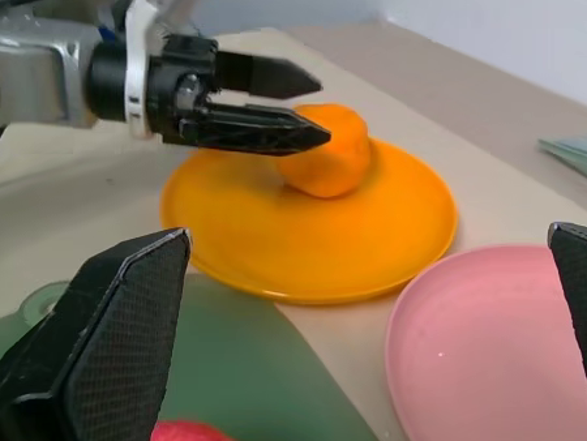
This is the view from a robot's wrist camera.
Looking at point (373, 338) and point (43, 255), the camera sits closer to point (373, 338).
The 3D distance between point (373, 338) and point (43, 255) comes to 21.0 centimeters.
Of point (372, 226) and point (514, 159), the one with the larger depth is point (514, 159).
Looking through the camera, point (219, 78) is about 35.8 centimeters away.
